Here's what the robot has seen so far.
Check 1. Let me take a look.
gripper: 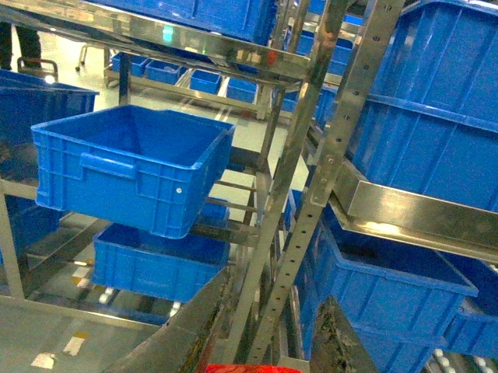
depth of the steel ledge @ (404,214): 0.589 metres.
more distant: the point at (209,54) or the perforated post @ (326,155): The perforated post @ (326,155).
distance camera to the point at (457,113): 0.526 metres.
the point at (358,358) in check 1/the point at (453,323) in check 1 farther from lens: The point at (453,323) in check 1.
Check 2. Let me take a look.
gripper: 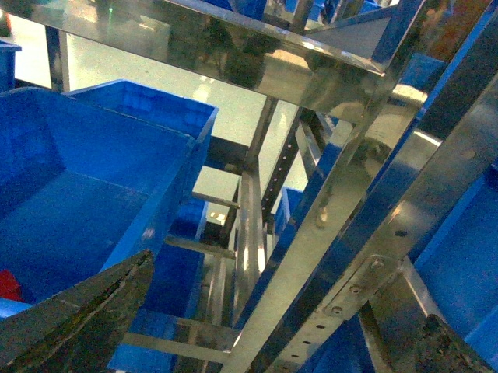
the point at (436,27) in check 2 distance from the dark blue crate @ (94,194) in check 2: 0.629 metres.
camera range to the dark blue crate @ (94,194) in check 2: 0.630 metres.
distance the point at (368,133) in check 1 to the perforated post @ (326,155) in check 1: 0.098 metres.
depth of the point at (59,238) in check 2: 0.518 metres.
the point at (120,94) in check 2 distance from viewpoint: 0.933 metres.
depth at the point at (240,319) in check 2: 0.459 metres.
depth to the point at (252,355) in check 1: 1.060 metres.
